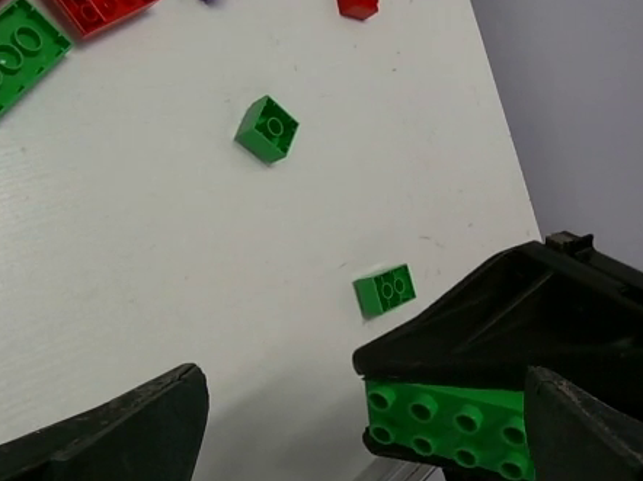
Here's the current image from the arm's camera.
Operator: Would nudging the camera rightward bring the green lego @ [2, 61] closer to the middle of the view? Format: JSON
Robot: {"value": "no"}
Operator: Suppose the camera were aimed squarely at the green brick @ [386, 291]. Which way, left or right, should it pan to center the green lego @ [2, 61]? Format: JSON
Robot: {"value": "left"}
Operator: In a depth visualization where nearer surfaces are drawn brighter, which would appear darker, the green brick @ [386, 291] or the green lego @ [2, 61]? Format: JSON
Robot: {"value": "the green brick"}
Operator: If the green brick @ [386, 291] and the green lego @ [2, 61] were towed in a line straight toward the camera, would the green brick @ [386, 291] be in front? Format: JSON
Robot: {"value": "no"}
